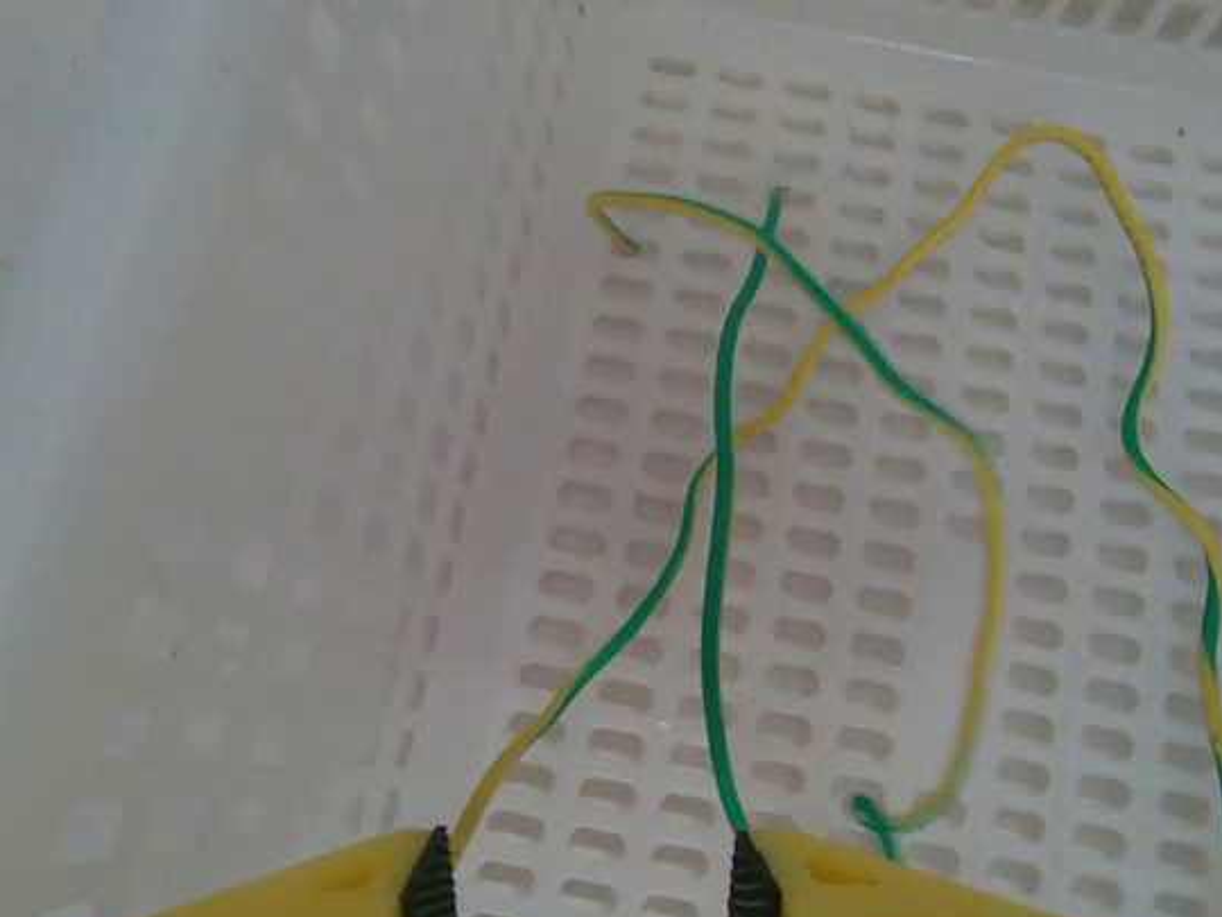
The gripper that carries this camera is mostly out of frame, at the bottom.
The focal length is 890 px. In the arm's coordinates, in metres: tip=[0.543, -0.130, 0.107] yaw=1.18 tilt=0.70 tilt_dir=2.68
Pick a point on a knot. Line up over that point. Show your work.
Knot: at (870, 813)
Spot straight below the gripper: (570, 826)
Gap right in the picture ≈ 0.058 m
Gap up in the picture ≈ 0.001 m
Picture right, in the arm's axes = (cos(yaw), sin(yaw)) = (cos(1.18), sin(1.18)) = (0.381, 0.925)
Picture up, in the arm's axes = (-sin(yaw), cos(yaw)) = (-0.925, 0.381)
Move = gap right × picture right + gap up × picture up = 0.058 × (0.381, 0.925) + 0.001 × (-0.925, 0.381) = (0.021, 0.054) m
New position = tip + move = (0.543, -0.130) + (0.021, 0.054) = (0.564, -0.076) m
Length of the move = √(0.021² + 0.054²) = 0.058 m
Lined up before the move (within 0.02 m)? 0.058 ≥ 0.02, so no
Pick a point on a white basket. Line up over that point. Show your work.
White basket: at (336, 431)
Spot straight below the gripper: (570, 826)
Gap right in the picture ≈ -0.033 m
Gap up in the picture ≈ 0.057 m
Picture right, in the arm's axes = (cos(yaw), sin(yaw)) = (cos(1.18), sin(1.18)) = (0.381, 0.925)
Picture up, in the arm's axes = (-sin(yaw), cos(yaw)) = (-0.925, 0.381)
Move = gap right × picture right + gap up × picture up = -0.033 × (0.381, 0.925) + 0.057 × (-0.925, 0.381) = (-0.065, -0.009) m
New position = tip + move = (0.543, -0.130) + (-0.065, -0.009) = (0.478, -0.139) m
Length of the move = √((-0.065)² + (-0.009)²) = 0.066 m
Lined up before the move (within 0.02 m)? 0.066 ≥ 0.02, so no
